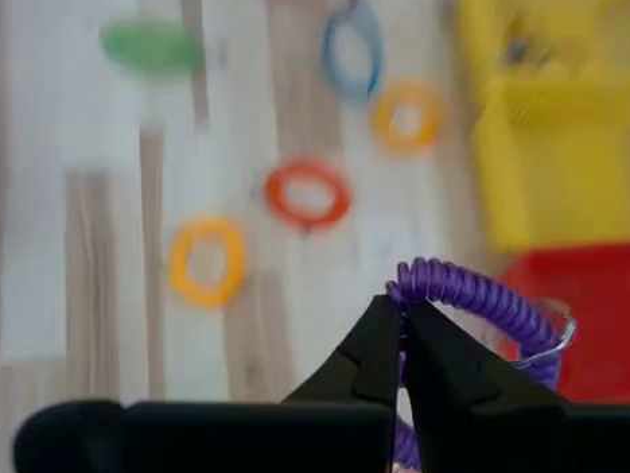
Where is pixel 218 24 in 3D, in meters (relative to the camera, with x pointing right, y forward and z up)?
(-0.067, 0.317, 0.149)

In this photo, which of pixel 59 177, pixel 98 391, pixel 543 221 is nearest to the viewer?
pixel 98 391

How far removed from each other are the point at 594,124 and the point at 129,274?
347 millimetres

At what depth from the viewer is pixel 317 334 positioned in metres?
0.28

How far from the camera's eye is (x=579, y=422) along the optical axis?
0.03m

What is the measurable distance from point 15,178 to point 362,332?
27.9 centimetres

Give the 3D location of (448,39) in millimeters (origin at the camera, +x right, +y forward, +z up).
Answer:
(105, 336, 154)

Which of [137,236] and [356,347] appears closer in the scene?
[356,347]

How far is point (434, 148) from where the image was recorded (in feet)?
1.03

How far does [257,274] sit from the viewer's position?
0.28 meters

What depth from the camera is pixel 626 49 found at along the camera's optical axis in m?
0.32

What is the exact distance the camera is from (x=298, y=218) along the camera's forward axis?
290mm

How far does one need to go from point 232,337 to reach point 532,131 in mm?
262

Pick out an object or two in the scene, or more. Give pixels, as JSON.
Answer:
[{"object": "purple coil ring", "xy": [473, 307]}]

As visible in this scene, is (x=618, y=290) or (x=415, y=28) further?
(x=415, y=28)

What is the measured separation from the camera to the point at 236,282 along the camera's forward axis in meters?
0.28

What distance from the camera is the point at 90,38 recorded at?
1.000 feet

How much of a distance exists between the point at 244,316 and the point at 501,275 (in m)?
0.18
